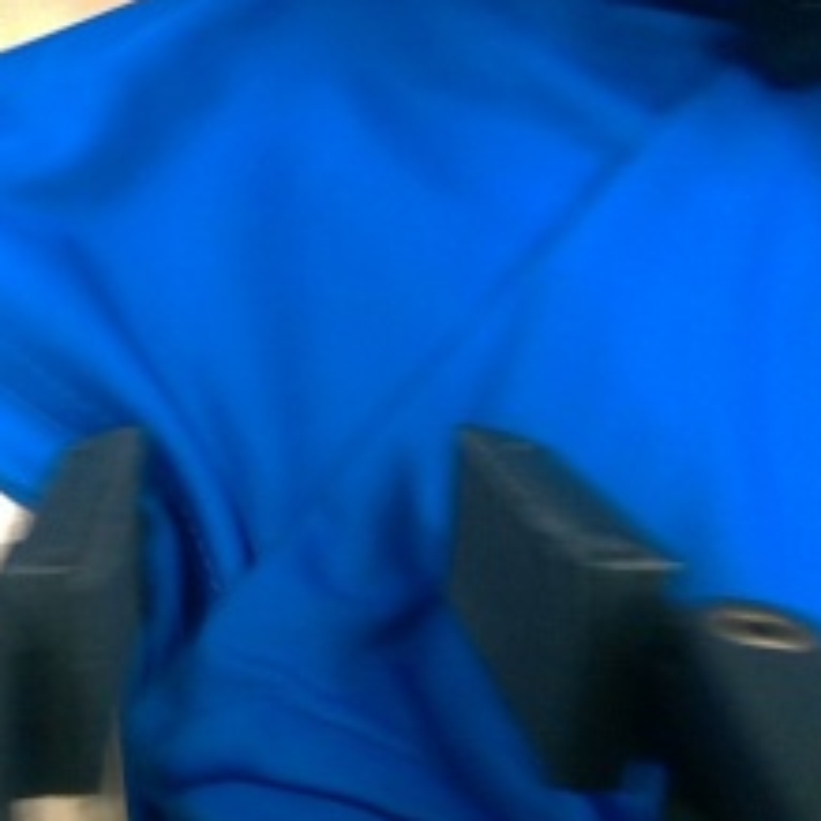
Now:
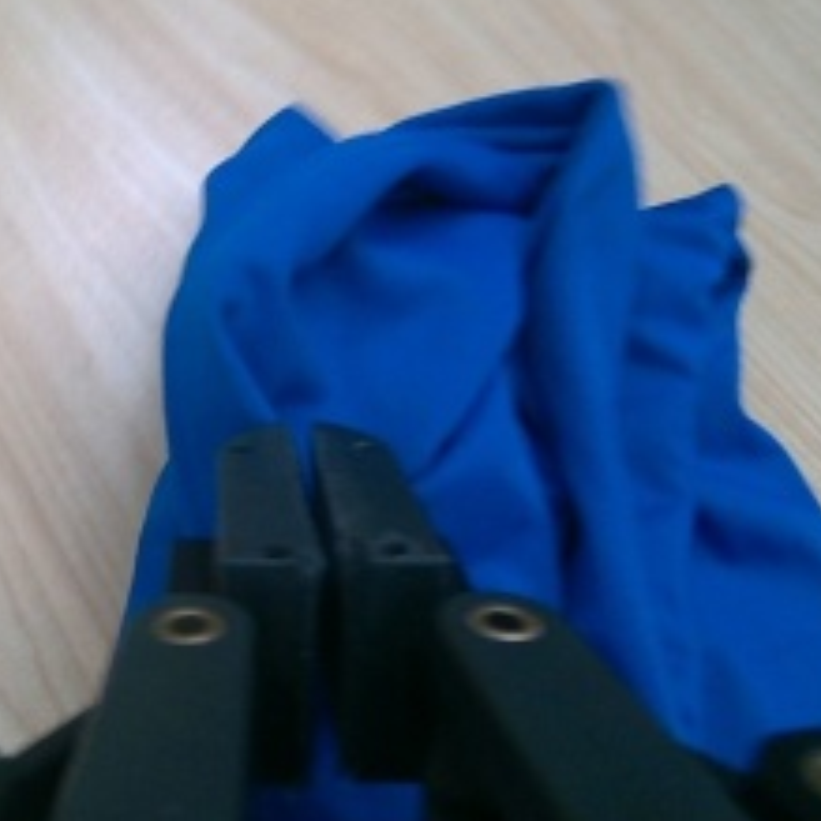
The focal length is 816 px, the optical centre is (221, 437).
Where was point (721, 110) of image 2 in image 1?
out of view
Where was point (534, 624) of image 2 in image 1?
on the gripper
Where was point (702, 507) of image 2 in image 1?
out of view
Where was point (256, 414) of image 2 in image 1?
moved
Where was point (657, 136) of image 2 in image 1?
out of view
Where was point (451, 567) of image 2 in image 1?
on the gripper
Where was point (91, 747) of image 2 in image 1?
on the gripper
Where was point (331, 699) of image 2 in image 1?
on the gripper
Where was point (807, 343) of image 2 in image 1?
out of view
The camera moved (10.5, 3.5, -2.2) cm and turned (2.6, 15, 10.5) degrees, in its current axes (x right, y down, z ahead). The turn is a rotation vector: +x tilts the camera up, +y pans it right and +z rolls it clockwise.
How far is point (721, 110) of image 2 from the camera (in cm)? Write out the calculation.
Match in image 1: out of view, so can't triangulate
Depth ~ 23.3 cm
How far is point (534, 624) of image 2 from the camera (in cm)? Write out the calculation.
Match in image 1: it moves with the camera, so can't triangulate
Depth ~ 7.0 cm
